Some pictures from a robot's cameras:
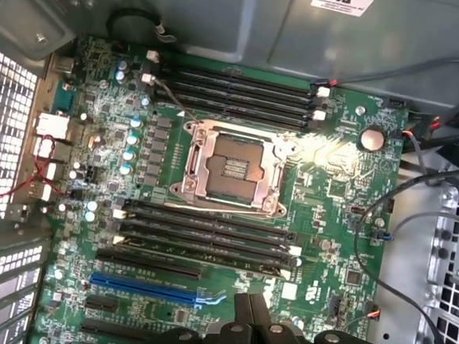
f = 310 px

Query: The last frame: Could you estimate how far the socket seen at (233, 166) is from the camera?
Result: The depth is 27.4 centimeters.
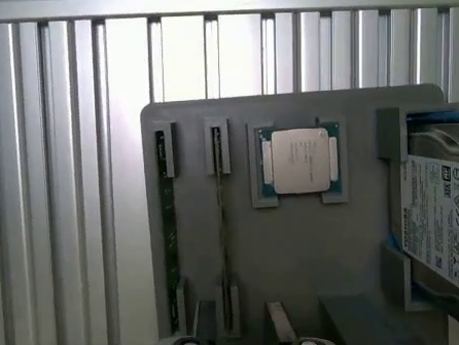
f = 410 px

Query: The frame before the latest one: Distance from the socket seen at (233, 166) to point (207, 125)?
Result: Estimated: 4.3 centimeters.
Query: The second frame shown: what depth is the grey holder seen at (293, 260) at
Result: I'd say 29.0 centimeters.
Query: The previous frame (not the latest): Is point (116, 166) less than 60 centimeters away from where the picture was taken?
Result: yes
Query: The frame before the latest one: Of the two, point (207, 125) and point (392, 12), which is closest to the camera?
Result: Point (392, 12), it seems.
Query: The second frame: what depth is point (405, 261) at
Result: Approximately 25.4 centimeters.
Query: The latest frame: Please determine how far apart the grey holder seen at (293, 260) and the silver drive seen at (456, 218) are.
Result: About 11.6 centimeters apart.
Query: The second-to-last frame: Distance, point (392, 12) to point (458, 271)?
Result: Best guess: 16.8 centimeters.
